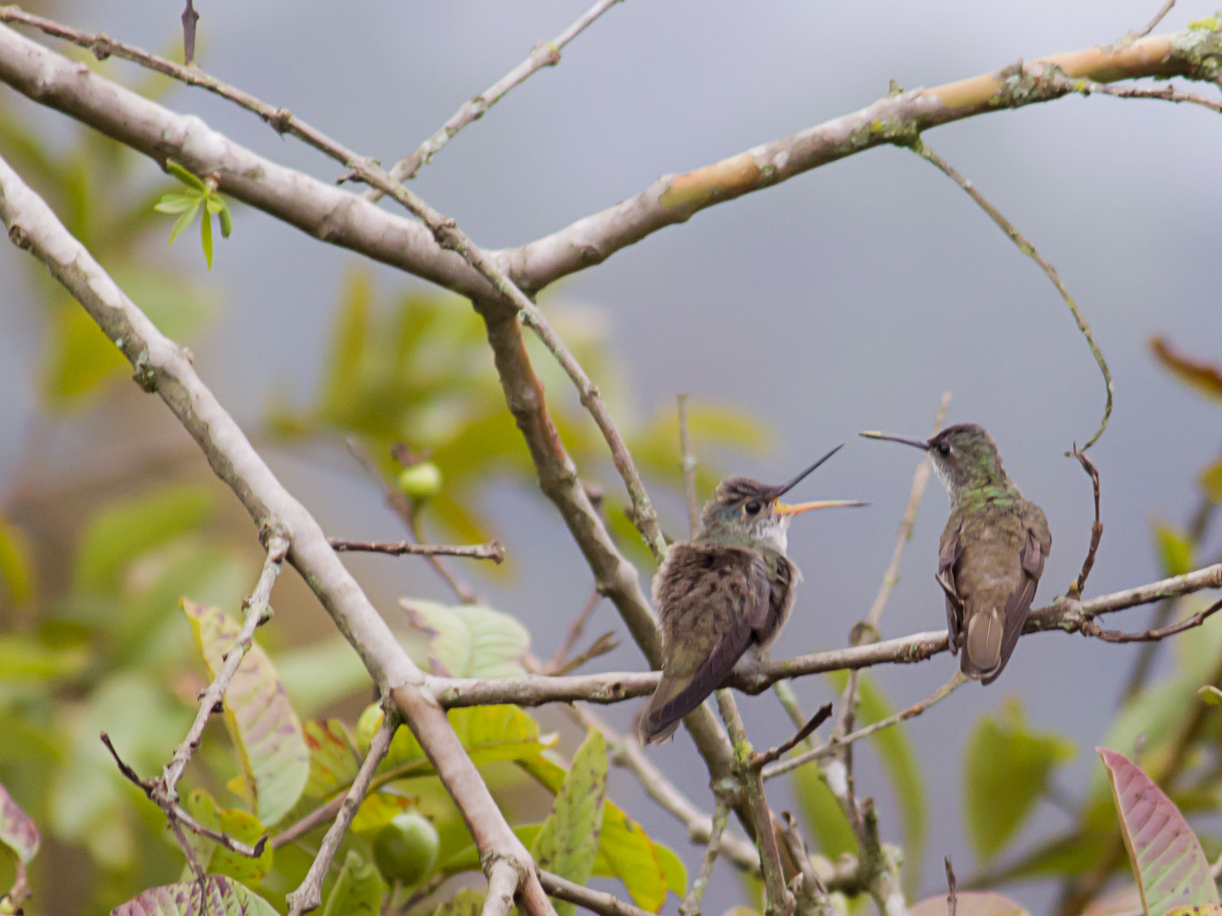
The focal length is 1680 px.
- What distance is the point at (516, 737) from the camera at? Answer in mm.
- 503mm
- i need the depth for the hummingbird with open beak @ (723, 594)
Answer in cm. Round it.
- 48cm
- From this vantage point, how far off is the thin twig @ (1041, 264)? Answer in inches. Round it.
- 17in
